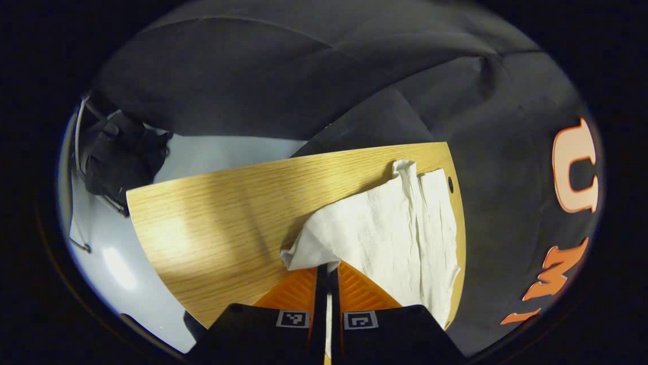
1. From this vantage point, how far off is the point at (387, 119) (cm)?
54.9
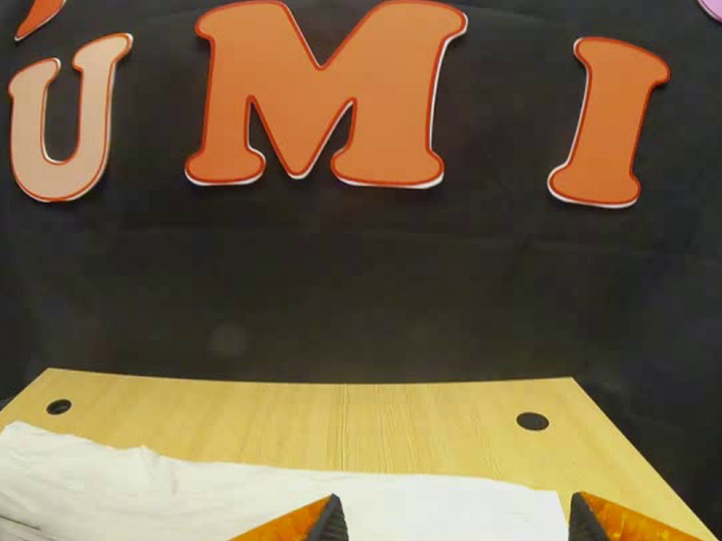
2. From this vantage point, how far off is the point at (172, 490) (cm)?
43.7
